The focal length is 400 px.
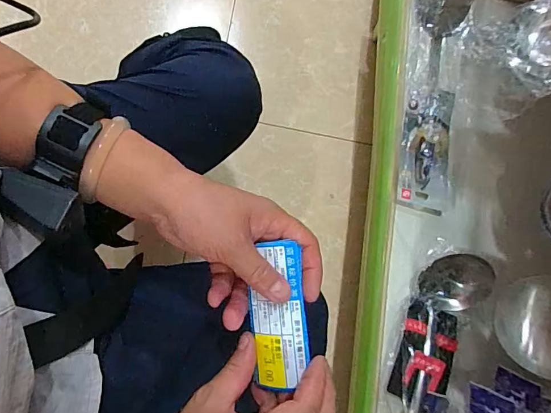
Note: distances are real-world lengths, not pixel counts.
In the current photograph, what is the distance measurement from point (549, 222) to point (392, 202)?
0.801 ft

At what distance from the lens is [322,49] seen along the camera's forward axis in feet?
2.906

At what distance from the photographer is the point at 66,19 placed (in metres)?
0.765

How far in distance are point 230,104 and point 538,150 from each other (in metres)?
0.514

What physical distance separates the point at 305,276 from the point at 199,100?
21.1 centimetres

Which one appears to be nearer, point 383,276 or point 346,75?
point 383,276

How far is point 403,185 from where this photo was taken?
2.180 feet

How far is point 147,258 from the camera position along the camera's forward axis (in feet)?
1.546

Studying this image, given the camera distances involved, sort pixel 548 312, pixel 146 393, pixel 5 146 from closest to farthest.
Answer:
pixel 5 146 → pixel 146 393 → pixel 548 312

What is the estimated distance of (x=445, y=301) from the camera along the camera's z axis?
634 millimetres

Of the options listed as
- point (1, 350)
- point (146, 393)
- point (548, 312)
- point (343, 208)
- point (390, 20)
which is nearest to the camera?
point (1, 350)

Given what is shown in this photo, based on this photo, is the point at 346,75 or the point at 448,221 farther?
the point at 346,75

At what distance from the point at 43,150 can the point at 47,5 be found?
0.711 metres

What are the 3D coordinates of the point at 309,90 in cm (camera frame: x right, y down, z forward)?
(6.4, -24.6, 86.8)

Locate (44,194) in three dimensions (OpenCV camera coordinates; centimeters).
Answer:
(-15.4, -0.8, 24.6)

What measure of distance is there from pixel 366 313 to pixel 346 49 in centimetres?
55.1

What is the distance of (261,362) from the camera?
29.5 cm

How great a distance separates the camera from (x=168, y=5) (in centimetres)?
81.7

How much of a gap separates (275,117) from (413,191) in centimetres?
30.9

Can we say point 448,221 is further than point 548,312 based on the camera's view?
Yes

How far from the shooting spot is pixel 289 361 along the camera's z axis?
29.0cm

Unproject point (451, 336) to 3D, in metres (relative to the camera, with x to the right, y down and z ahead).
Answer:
(0.233, 0.176, 0.624)

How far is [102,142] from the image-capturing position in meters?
0.270
